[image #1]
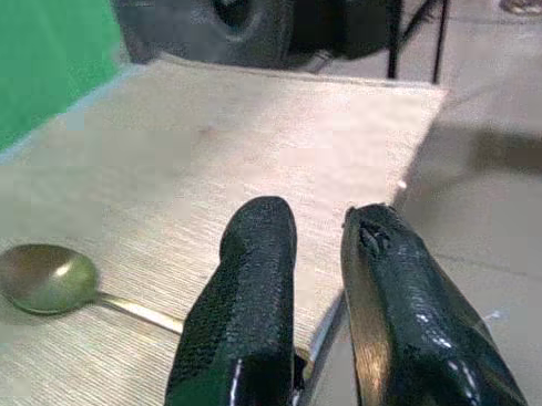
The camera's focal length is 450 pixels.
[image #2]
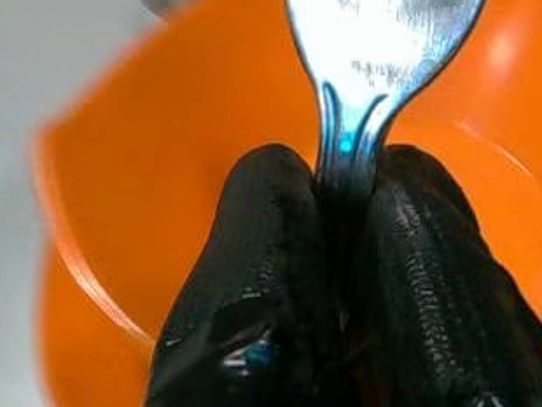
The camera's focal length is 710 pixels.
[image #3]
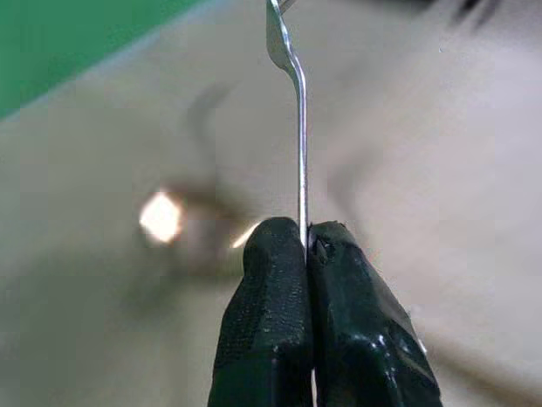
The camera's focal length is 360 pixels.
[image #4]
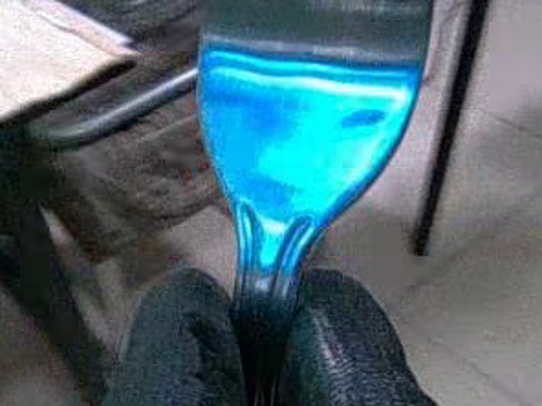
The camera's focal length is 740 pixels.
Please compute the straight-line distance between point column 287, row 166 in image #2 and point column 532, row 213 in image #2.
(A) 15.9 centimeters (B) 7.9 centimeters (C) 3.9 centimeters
A
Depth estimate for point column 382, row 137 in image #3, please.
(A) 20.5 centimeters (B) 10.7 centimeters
A
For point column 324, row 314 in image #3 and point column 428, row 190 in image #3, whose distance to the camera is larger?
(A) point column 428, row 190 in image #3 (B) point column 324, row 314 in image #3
A
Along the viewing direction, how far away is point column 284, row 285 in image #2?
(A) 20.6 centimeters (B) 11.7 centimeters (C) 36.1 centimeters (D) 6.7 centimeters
D
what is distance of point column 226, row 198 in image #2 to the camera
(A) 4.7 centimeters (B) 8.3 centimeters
B
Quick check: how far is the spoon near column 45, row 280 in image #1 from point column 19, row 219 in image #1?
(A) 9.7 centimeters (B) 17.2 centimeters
A
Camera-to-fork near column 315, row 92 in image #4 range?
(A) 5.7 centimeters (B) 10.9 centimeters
B
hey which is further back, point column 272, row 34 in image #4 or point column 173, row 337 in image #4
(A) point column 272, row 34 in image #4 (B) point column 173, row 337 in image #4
A
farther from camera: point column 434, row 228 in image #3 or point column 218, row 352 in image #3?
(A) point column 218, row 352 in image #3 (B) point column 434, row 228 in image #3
B
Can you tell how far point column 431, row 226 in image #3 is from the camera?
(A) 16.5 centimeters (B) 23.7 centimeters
A
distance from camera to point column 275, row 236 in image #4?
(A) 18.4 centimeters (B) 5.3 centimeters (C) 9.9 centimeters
C
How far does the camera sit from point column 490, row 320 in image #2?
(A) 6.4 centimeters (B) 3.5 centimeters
A
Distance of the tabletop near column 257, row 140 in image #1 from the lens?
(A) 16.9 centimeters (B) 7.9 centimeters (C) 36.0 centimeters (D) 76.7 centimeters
C
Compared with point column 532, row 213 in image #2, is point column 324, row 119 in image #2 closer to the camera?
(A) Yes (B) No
A
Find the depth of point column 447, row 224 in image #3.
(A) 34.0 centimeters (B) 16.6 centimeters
B
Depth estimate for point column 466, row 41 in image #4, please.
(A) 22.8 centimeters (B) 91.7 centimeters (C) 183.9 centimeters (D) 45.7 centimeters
B
